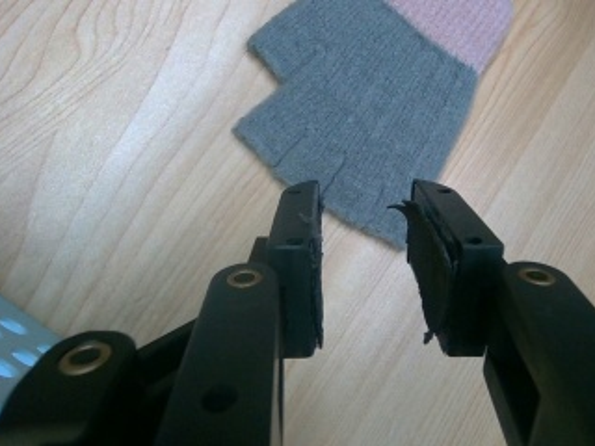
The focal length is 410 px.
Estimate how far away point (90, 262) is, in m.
0.161
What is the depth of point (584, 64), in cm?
23.5
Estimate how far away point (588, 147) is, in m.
0.226
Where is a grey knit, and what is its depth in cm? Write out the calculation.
Position in the image: (356, 127)
Opposite edges: (266, 62), (447, 153)
Size in pixels = sqrt((447 - 266)**2 + (153 - 62)**2) = 203 px
Real size ~ 9.7 cm
Distance from the camera = focal length * real size / size in pixels = 410 * 9.7 / 203 = 19.6 cm
